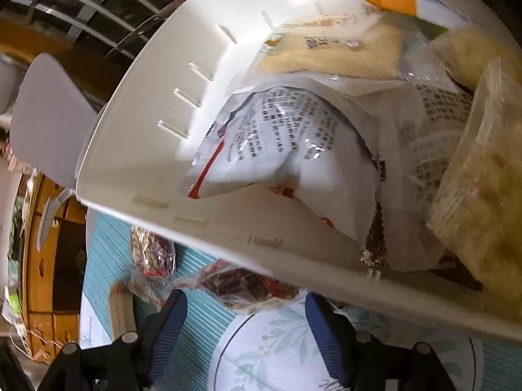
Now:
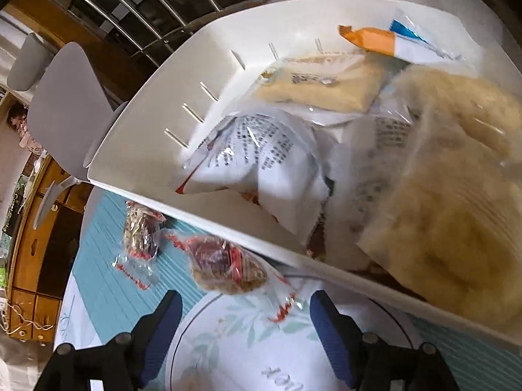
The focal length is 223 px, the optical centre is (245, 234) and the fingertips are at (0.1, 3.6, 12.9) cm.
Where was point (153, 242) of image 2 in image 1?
[169, 257]
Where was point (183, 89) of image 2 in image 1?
[171, 72]
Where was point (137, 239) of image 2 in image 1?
[149, 256]
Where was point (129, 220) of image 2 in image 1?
[135, 235]
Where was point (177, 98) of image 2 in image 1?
[166, 83]
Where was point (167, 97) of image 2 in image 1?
[153, 87]
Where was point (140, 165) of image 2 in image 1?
[138, 168]
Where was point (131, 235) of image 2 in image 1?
[141, 252]
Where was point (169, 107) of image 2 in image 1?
[158, 95]
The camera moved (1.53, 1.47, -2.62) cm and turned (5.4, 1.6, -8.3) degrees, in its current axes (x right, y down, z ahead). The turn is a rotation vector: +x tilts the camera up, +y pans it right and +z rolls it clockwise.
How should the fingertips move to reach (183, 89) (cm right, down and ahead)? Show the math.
Same point in image 1: (171, 72)
Lens distortion: too large to triangulate
Depth by eye ≈ 19.6 cm
Right of the camera ≈ -6.7 cm
Down from the camera ≈ -15.8 cm
From the fingertips = (right, down, depth) - fingertips = (-6.7, -15.8, 19.6) - (0.1, 3.6, 12.9) = (-6.8, -19.4, 6.7) cm
Between the fingers? no
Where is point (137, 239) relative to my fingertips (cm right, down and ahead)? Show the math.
Same point in image 1: (149, 256)
Lens distortion: small
Without the rotation = (149, 256) rotated by (-5.4, -1.6, 8.3) degrees = (137, 263)
Disparity in y = 263 - 239 = 24 px
Pixels from centre = 263 - 234 = 29 px
Depth = (focal length * move down - pixels from centre * move ahead) / disparity = (223 * 1.47 - 29 * (-2.62)) / 24 = (327.81 - (-75.98)) / 24 = 403.79 / 24 = 16.8 cm
Right of the camera ≈ -8.9 cm
Down from the camera ≈ 0.4 cm
From the fingertips = (right, down, depth) - fingertips = (-8.9, 0.4, 16.8) - (0.1, 3.6, 12.9) = (-9.0, -3.2, 3.9) cm
Between the fingers? no
